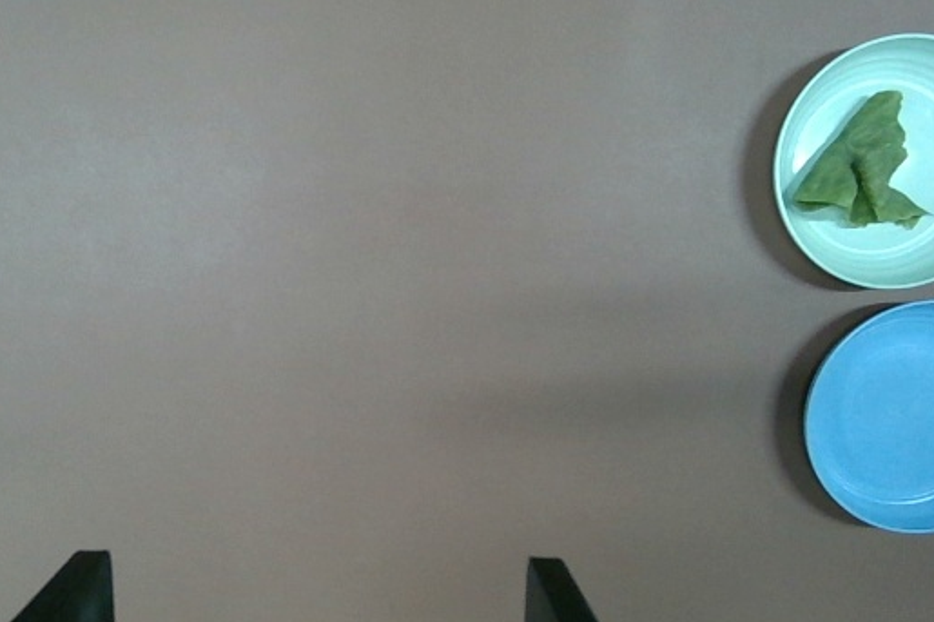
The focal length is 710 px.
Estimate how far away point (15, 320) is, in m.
0.59
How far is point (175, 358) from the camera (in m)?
0.59
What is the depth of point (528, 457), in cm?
60.2
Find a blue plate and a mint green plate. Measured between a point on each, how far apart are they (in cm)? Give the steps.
Blue plate: at (873, 399), depth ~ 59.1 cm
Mint green plate: at (880, 254), depth ~ 57.5 cm
Difference in the image plane ~ 12.2 cm
Depth difference = 59.1 - 57.5 = 1.6 cm
Straight-line distance = sqrt(difference in the image plane**2 + depth difference**2) = sqrt(12.2**2 + 1.6**2) = 12.3 cm
